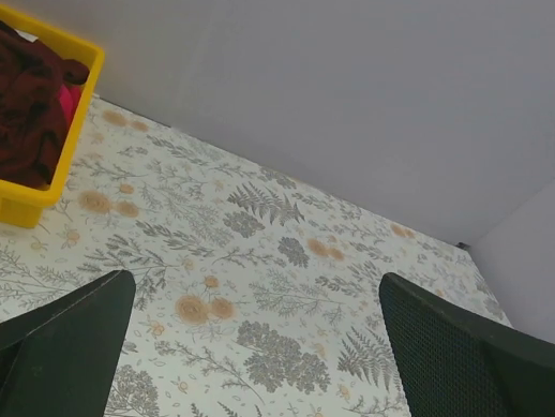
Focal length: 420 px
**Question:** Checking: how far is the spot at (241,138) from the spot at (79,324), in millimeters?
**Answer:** My estimate is 717 millimeters.

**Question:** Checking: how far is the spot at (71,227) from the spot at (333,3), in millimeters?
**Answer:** My estimate is 512 millimeters.

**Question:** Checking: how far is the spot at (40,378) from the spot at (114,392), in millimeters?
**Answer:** My estimate is 318 millimeters.

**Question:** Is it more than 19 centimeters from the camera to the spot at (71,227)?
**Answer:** yes

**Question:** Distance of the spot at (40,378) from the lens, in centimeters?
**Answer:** Depth: 8.4 centimeters.

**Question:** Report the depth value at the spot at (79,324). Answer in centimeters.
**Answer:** Looks like 10.4 centimeters.

